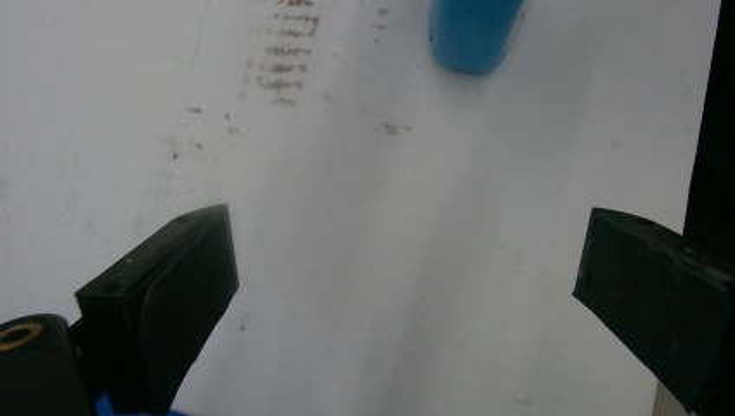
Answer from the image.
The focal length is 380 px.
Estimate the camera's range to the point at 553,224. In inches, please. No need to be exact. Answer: 8 inches
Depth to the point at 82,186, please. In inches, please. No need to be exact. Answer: 10 inches
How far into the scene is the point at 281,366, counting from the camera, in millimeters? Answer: 214 millimeters
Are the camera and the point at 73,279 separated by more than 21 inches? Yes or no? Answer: No
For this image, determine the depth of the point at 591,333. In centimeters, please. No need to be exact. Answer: 20 centimeters
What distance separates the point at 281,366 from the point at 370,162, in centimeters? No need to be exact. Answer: 13 centimeters
